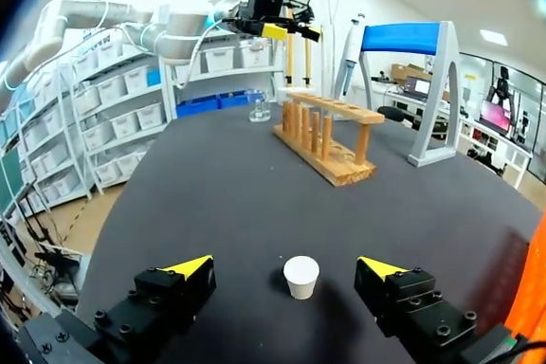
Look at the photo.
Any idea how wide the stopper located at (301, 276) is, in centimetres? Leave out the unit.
2.0

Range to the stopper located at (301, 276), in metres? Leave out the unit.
0.113

